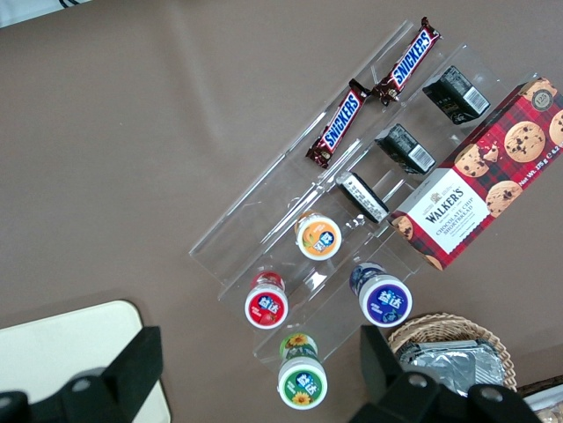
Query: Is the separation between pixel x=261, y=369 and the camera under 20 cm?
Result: no
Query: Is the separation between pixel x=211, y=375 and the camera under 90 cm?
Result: yes
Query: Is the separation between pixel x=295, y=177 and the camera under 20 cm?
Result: no
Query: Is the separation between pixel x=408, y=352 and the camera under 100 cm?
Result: yes
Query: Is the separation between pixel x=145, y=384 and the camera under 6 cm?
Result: no
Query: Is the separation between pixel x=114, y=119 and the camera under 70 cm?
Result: yes
